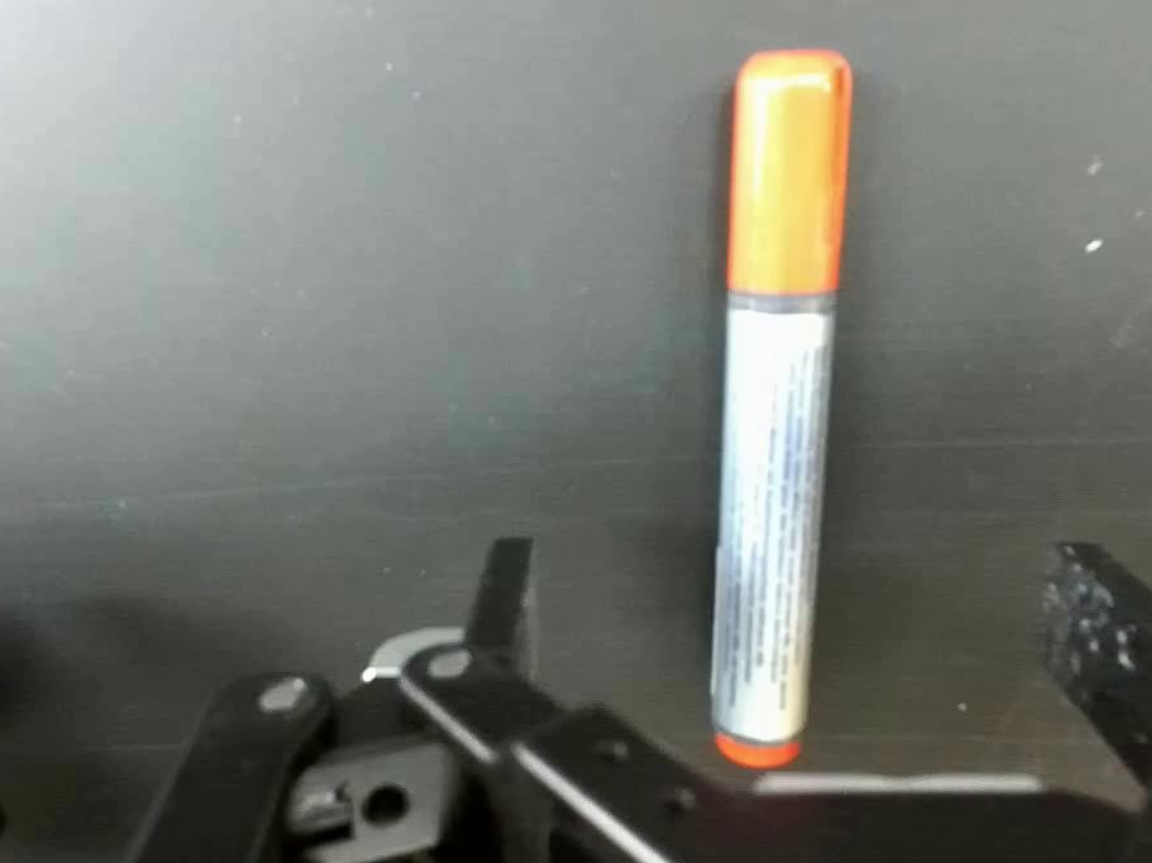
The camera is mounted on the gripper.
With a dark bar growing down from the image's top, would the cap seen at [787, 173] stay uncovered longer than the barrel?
No.

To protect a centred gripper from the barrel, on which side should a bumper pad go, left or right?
Right.

